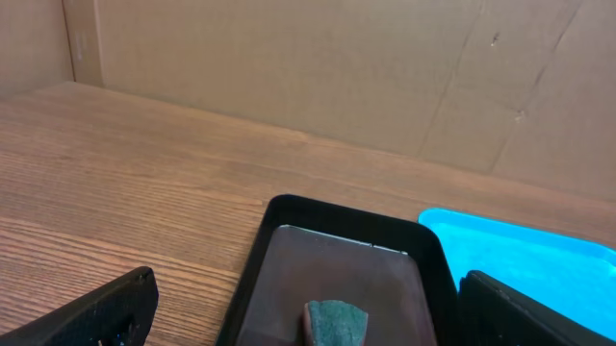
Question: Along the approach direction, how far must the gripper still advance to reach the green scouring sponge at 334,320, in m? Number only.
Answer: 0.095

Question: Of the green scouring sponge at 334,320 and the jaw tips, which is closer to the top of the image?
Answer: the jaw tips

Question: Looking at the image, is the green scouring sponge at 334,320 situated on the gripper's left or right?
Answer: right

